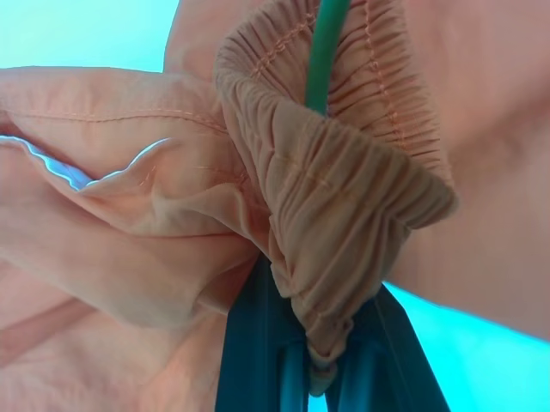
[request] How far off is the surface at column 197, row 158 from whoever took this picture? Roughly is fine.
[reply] Around 8 centimeters
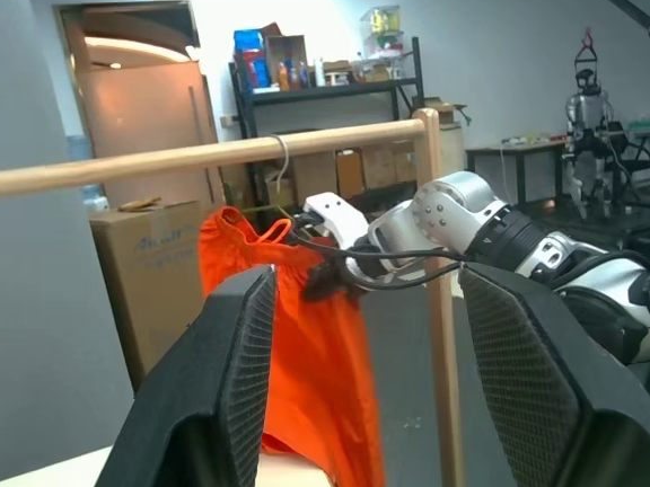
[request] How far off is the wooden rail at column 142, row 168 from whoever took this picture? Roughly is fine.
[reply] Around 54 centimeters
